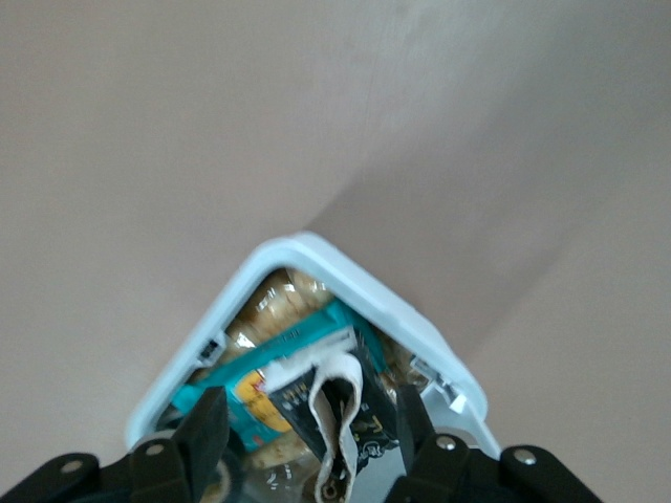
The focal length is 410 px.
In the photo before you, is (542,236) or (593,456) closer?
(542,236)

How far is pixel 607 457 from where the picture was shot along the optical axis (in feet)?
1.10

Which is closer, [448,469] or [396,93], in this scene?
[448,469]

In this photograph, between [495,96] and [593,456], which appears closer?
[495,96]

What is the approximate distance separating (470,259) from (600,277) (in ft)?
0.34

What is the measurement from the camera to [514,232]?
1.027 ft

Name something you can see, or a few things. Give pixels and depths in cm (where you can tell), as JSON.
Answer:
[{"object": "pale beige rubber band", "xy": [340, 452]}, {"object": "black packet", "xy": [295, 401], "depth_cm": 19.6}]

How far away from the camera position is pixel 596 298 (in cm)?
31.7

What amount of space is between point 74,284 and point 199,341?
0.19 metres

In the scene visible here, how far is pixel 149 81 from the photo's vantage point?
31.0cm

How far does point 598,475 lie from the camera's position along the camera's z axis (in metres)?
0.34

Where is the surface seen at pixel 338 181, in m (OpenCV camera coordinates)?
(0.000, -0.055, 0.314)

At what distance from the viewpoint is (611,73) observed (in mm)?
294

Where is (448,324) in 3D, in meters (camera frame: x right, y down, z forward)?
(0.088, 0.057, 0.325)

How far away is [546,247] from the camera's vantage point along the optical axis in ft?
1.03

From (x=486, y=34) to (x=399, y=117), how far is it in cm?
8.6

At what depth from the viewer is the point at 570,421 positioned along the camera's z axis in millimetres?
332

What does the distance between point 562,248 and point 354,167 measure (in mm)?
173
